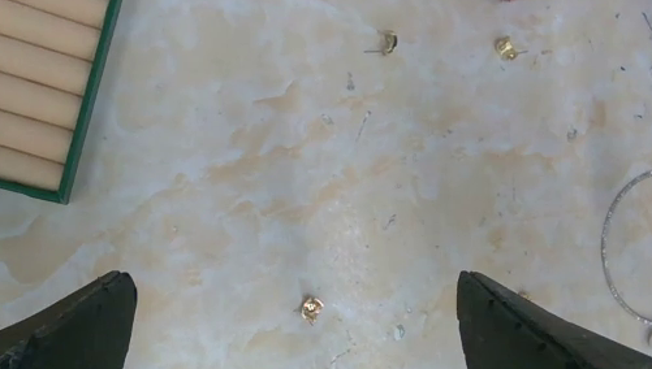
**Going by depth from the camera, is the small green-edged tray at (100, 59) the nearer one relative to point (297, 90)?**
yes

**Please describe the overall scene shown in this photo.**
The photo looks down on a pale, marbled surface on which several small gold-coloured pieces, resembling earrings, are scattered. Part of a green-edged tray with padded beige rows is visible at the upper left, and a thin silvery curved item lies at the right edge. Two dark gripper fingers extend into view from the lower corners.

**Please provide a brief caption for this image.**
Robot gripper above scattered small jewellery-like items

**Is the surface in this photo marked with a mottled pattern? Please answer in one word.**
Yes

